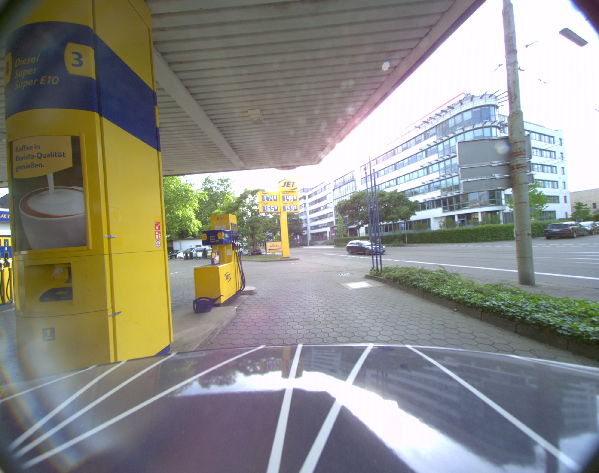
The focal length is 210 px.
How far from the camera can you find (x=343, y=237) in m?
49.3

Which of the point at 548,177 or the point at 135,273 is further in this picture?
the point at 548,177

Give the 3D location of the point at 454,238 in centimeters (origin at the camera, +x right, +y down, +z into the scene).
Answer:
(1919, -6, 2620)

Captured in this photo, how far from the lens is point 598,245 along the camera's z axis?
14917 millimetres

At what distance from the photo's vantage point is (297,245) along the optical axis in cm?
6491

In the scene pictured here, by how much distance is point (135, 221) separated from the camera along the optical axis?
2368 mm

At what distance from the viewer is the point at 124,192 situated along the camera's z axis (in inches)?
88.1

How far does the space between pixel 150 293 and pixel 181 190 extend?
44.5m

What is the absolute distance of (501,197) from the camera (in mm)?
31087

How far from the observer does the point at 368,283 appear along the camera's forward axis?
26.1ft

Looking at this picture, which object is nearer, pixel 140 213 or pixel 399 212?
pixel 140 213

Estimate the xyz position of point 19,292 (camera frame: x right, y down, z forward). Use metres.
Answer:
(-2.47, 0.47, 1.84)

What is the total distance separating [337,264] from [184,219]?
98.2ft

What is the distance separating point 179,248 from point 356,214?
30.5 metres

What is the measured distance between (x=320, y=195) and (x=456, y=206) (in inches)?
1813

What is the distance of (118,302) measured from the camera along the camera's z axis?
2062 mm

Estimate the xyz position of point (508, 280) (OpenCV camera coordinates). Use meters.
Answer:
(7.54, 1.52, 7.61)

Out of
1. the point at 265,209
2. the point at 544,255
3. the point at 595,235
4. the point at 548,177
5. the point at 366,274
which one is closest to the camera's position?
the point at 366,274

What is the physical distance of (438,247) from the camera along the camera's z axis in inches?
931

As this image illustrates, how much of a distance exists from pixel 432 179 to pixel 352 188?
22.0m

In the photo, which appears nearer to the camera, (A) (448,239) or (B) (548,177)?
(A) (448,239)

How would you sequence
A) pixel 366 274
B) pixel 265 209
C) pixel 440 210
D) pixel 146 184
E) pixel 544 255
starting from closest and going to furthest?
pixel 146 184, pixel 366 274, pixel 544 255, pixel 265 209, pixel 440 210

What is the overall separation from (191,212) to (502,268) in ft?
129
